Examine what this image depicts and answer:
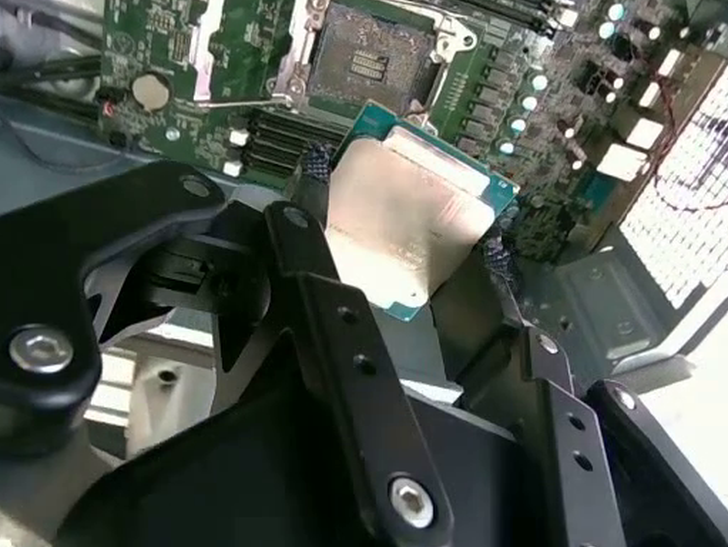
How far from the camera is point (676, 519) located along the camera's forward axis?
0.09 metres

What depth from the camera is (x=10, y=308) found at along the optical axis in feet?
0.21

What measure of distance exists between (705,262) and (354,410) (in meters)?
0.24

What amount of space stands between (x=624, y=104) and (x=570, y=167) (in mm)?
44

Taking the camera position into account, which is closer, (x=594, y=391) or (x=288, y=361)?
(x=288, y=361)

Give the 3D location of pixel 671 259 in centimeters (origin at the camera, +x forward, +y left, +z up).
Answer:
(28.0, -15.1, 0.7)

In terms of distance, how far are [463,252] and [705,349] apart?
0.537ft

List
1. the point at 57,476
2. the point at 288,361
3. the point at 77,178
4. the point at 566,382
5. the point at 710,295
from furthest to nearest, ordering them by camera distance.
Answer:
the point at 77,178
the point at 710,295
the point at 566,382
the point at 288,361
the point at 57,476

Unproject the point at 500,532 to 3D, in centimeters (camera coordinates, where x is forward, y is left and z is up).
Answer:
(7.4, -1.8, -3.3)

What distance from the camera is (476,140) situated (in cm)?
33.4

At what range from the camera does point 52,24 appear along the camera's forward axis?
1.019 ft

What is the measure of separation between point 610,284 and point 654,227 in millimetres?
38

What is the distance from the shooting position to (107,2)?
29.0cm

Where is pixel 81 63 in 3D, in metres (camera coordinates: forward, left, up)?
(0.319, 0.163, 0.122)

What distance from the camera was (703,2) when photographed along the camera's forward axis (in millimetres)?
286

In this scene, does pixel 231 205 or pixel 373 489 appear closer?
pixel 373 489

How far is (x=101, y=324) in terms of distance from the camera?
0.291ft

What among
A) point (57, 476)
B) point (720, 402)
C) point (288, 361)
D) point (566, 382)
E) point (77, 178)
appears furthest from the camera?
point (77, 178)

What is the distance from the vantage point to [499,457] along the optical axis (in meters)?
0.09

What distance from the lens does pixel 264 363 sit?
92 millimetres

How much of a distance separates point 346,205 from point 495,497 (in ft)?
0.28

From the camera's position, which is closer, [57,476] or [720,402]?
[57,476]
